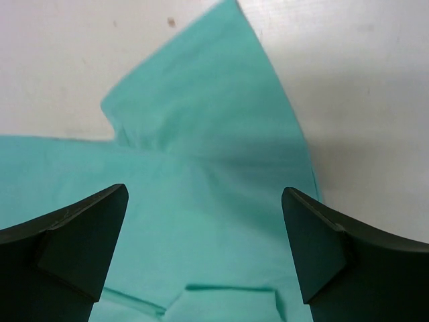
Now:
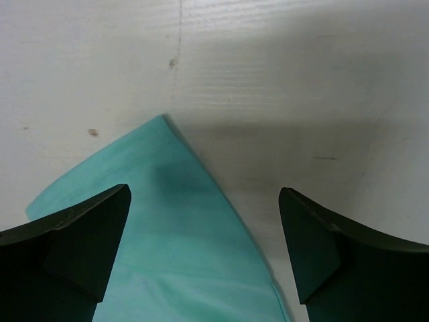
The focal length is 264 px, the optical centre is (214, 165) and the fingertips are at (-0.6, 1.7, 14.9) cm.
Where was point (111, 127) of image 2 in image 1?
[187, 15]
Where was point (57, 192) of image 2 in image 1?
[133, 81]
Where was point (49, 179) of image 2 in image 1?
[128, 70]
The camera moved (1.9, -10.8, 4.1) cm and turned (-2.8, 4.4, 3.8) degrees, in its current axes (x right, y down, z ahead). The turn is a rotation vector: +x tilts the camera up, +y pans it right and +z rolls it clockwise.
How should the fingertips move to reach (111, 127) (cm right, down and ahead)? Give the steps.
Same point in image 1: (187, 15)
Lens distortion: small
Corrected for the turn = (187, 15) rotated by (2.8, -4.4, -3.8) degrees = (154, -2)
Shift in y = -2 - 127 = -129 px
Pixels from centre = -2 - 165 = -167 px
Depth = (focal length * move down - pixels from centre * move ahead) / shift = (264 * (-10.8) - (-167) * 4.1) / (-129) = (-2851.2 - (-684.7)) / (-129) = -2166.5 / (-129) = 16.8 cm
Right of the camera = (x - centre x) * depth / focal length = (111 - 214) * 16.8 / 264 = -6.6 cm
Down from the camera = (y - centre y) * depth / focal length = (127 - 165) * 16.8 / 264 = -2.4 cm
From the fingertips = (right, down, depth) - fingertips = (-6.6, -2.4, 16.8) - (-0.6, 1.7, 14.9) = (-6.0, -4.1, 1.9) cm
Between the fingers? no
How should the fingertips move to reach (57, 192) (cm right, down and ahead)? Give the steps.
Same point in image 1: (133, 81)
Lens distortion: small
Corrected for the turn = (133, 81) rotated by (2.8, -4.4, -3.8) degrees = (103, 70)
Shift in y = 70 - 192 = -122 px
Pixels from centre = 70 - 165 = -95 px
Depth = (focal length * move down - pixels from centre * move ahead) / shift = (264 * (-10.8) - (-95) * 4.1) / (-122) = (-2851.2 - (-389.5)) / (-122) = -2461.7 / (-122) = 20.2 cm
Right of the camera ≈ -12.2 cm
Down from the camera ≈ 2.1 cm
From the fingertips = (right, down, depth) - fingertips = (-12.2, 2.1, 20.2) - (-0.6, 1.7, 14.9) = (-11.6, 0.4, 5.3) cm
Between the fingers? no
